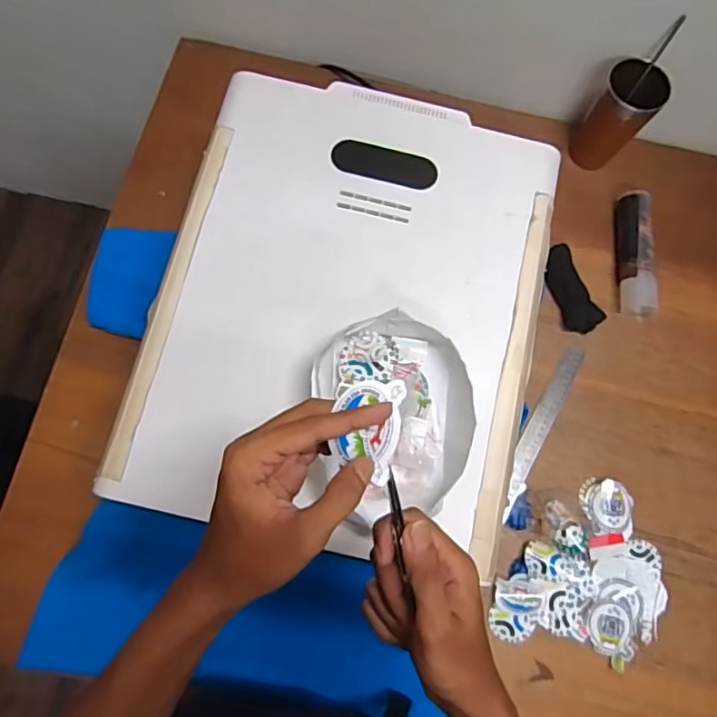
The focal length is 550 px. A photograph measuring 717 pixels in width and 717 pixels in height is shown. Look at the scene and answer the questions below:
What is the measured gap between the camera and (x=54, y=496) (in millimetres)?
682

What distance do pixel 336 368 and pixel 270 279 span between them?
0.387 ft

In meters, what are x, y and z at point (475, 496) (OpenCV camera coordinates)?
(0.117, 0.138, 0.551)

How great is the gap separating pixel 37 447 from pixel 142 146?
0.448 metres

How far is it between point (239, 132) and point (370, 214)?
0.589 feet

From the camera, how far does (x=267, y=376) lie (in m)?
0.556

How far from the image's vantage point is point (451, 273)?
0.602 metres

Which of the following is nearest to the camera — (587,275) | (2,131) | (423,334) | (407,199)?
(423,334)

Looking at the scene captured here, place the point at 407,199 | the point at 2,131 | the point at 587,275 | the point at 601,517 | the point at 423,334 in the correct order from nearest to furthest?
the point at 423,334 < the point at 407,199 < the point at 601,517 < the point at 587,275 < the point at 2,131

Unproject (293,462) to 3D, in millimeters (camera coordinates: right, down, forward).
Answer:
(-42, 67, 357)

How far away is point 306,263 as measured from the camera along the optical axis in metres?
0.591

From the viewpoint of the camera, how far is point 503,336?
590 mm

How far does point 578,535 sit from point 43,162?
1.712 meters

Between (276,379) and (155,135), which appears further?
(155,135)

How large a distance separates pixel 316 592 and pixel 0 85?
5.116 ft

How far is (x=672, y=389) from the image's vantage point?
2.509ft

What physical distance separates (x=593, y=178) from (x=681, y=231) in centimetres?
15.1

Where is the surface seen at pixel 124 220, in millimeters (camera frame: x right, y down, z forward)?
(-330, -196, 778)

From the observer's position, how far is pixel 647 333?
77.6 cm

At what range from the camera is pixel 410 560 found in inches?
13.20

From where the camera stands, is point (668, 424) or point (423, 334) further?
point (668, 424)

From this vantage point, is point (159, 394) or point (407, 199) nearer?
point (159, 394)

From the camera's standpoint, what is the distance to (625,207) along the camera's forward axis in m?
0.810
